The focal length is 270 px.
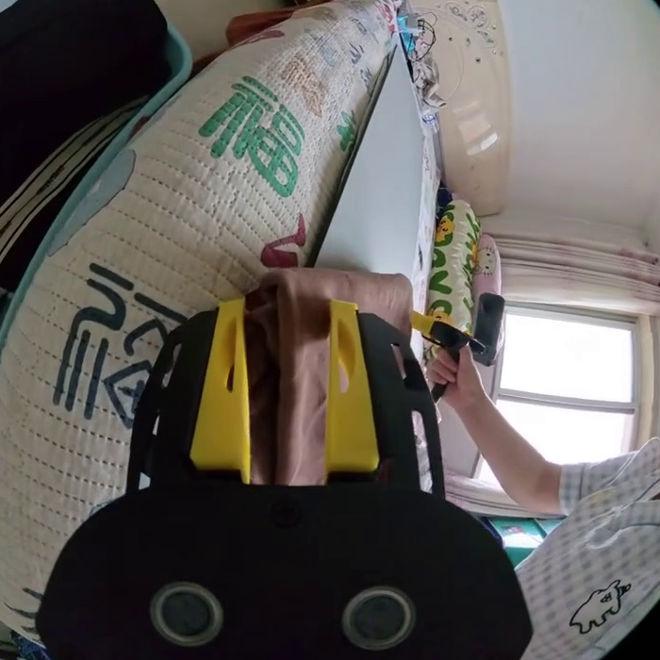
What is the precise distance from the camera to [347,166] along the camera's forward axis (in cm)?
29.3

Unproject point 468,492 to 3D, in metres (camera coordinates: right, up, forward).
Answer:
(0.949, -1.075, 1.480)

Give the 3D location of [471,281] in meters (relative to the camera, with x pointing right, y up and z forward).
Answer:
(0.964, 0.310, 1.657)

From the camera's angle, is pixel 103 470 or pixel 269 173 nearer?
pixel 103 470

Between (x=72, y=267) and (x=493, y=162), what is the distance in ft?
8.176

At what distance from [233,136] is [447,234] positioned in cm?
171.8

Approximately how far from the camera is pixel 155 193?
116mm

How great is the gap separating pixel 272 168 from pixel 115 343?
169 mm

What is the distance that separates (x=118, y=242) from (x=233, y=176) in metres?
0.089

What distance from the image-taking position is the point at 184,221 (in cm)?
12.8

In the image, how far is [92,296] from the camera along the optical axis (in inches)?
3.79

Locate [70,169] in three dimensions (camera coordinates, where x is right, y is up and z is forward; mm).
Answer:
(-292, 183, 170)

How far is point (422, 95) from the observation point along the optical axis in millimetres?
1038

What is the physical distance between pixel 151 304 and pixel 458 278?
1.680 m

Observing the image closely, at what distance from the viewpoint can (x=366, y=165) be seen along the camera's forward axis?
0.332m

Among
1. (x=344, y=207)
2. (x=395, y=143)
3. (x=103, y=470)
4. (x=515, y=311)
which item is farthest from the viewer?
(x=515, y=311)

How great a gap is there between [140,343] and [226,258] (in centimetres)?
7.4

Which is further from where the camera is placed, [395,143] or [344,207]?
[395,143]

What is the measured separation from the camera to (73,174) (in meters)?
0.178

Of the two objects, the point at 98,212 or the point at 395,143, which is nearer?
the point at 98,212

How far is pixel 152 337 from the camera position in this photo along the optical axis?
0.118 metres

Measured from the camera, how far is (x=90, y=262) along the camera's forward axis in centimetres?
9.6

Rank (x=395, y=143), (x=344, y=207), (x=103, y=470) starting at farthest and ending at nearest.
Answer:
(x=395, y=143), (x=344, y=207), (x=103, y=470)
